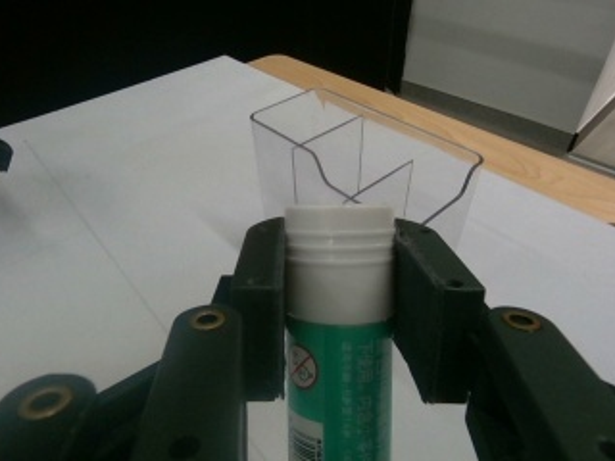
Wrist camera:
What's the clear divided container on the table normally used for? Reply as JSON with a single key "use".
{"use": "holding and sorting small items such as pens or stationery"}
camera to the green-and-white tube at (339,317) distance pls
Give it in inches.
3.5 inches.
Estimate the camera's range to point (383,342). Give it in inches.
3.6 inches.
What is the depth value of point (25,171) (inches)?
15.9 inches.
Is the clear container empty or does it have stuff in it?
It looks empty.
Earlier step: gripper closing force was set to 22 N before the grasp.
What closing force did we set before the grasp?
22 N
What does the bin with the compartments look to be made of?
It seems to be made of clear plastic.
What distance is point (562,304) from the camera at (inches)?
10.6 inches.
